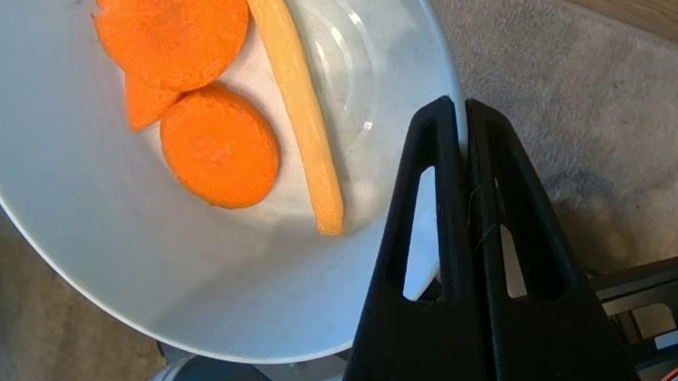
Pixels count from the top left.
**What's nearer the camera in this picture, pixel <632, 181> or pixel <344, 162>?**
pixel <344, 162>

**Please report the distance between the lens and pixel <170, 246>. I need it in cm. Just the number.**
17.0

**Is distance camera to pixel <93, 70> smaller than 40 cm? (Y/N)**
Y

**distance camera pixel <220, 28>
I need it in cm. Just the number.**
15.2

**Where along the depth axis is pixel <138, 44>, counting from the camera, in cm? Just the number.**
15.6

**What depth does the camera see pixel <312, 236> at, in cm? Just the number.**
17.4

